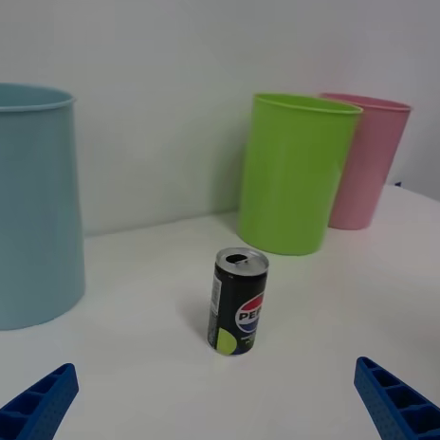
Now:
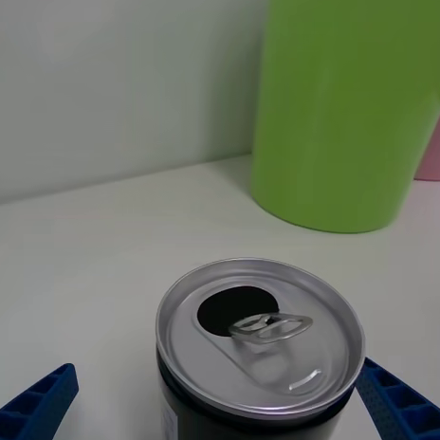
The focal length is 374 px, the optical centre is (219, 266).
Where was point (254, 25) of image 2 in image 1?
[241, 141]
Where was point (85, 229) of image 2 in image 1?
[150, 248]
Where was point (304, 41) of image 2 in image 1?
[265, 161]
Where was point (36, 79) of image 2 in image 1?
[128, 171]
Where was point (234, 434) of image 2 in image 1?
[236, 282]
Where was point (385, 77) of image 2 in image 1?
[302, 178]
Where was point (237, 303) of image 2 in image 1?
[236, 257]
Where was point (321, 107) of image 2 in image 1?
[274, 190]
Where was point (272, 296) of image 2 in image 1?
[246, 255]
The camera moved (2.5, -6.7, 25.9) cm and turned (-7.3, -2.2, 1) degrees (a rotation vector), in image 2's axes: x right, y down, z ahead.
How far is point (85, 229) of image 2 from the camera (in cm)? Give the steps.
Same point in image 1: (150, 248)
Lens distortion: small
Without the rotation = (150, 248) rotated by (7.3, 2.2, -1) degrees = (163, 201)
Disparity in x = 163 - 85 = 78 px
Pixels from centre = 163 - 219 = -56 px
Depth = (focal length · move right - pixels from centre · move ahead) / disparity = (374 · 2.5 - (-56) · 25.9) / 78 = (935 - (-1450.4)) / 78 = 2385.4 / 78 = 30.6 cm
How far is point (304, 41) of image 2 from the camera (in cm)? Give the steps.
Same point in image 1: (265, 161)
Lens distortion: small
Without the rotation = (265, 161) rotated by (7.3, 2.2, -1) degrees = (280, 106)
Disparity in y = 106 - 41 = 65 px
Pixels from centre = 106 - 266 = -160 px
Depth = (focal length · move down - pixels from centre · move ahead) / disparity = (374 · (-6.7) - (-160) · 25.9) / 65 = (-2505.8 - (-4144)) / 65 = 1638.2 / 65 = 25.2 cm
